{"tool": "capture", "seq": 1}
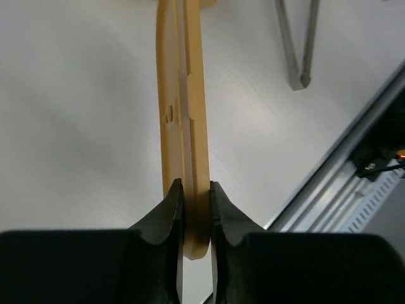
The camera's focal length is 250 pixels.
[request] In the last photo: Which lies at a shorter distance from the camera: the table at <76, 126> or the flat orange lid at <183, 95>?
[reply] flat orange lid
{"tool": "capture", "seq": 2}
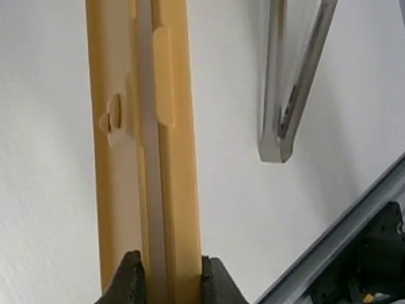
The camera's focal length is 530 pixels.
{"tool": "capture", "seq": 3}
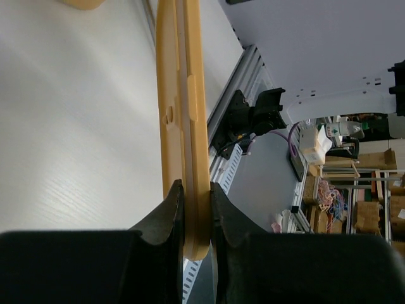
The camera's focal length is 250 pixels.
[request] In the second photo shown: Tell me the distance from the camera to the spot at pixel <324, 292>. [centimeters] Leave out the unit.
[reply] 57.0
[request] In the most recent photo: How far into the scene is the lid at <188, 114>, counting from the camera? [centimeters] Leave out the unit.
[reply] 12.6
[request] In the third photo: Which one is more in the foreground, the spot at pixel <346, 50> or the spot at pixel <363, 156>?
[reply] spot at pixel <346, 50>
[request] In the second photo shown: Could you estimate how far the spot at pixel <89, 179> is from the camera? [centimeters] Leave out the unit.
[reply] 38.9
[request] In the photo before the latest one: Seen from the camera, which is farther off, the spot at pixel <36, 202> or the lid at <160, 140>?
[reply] spot at pixel <36, 202>
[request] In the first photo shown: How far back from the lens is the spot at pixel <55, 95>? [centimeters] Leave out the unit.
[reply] 30.0
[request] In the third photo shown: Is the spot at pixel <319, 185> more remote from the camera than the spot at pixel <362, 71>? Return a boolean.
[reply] true
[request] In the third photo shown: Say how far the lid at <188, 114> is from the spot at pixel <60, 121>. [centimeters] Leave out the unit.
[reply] 27.0
